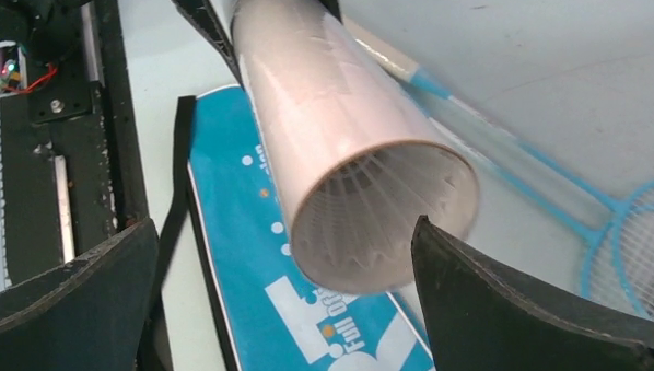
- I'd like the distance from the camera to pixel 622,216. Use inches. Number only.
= 20.0
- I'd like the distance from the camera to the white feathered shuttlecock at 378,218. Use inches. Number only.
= 7.3
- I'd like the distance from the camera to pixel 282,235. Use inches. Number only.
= 18.6
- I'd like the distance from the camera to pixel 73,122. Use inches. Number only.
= 20.2
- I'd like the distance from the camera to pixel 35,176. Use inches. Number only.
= 19.3
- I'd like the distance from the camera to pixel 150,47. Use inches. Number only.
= 21.7
